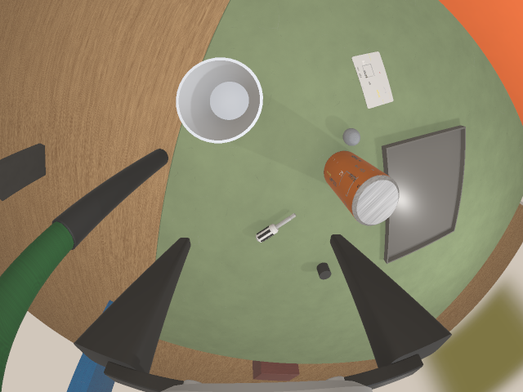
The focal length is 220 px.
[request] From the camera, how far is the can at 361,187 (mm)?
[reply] 217
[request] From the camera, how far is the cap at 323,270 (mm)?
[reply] 396
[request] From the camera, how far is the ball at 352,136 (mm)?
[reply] 285
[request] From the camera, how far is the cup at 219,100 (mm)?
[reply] 280
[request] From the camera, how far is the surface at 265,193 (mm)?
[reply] 348
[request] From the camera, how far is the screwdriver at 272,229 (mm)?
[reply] 357
